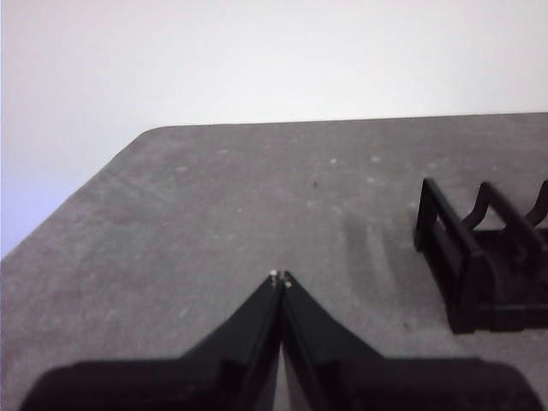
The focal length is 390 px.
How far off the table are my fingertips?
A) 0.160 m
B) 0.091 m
A
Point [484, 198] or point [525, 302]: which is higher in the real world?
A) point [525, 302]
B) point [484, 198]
B
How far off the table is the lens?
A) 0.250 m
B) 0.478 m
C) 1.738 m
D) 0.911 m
A
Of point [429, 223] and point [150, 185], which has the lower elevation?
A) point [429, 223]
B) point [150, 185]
B
